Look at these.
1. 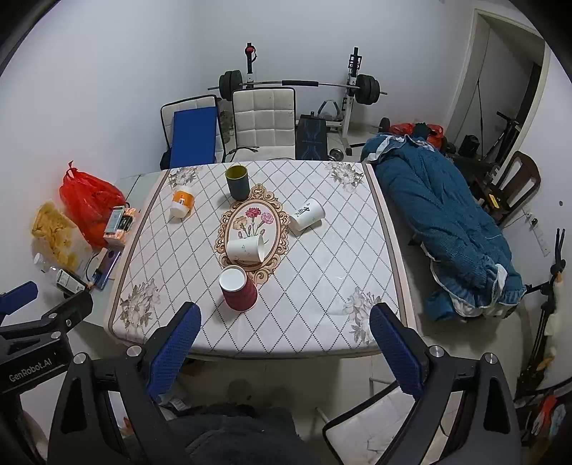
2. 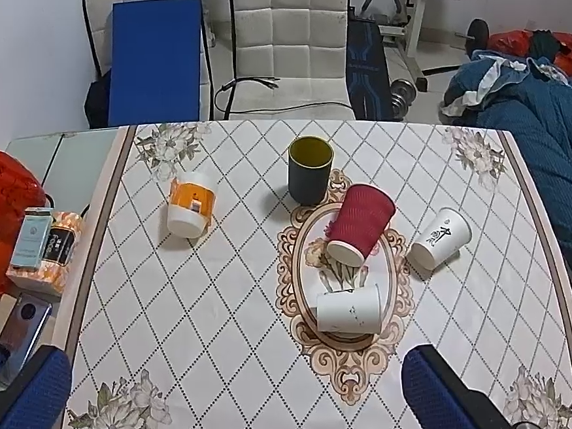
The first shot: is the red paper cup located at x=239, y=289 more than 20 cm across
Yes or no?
no
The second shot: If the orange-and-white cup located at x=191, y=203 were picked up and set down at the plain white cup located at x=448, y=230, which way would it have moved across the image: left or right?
right
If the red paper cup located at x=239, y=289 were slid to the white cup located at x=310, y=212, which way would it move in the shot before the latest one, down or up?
up
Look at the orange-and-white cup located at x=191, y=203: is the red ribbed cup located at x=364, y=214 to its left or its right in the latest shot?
right
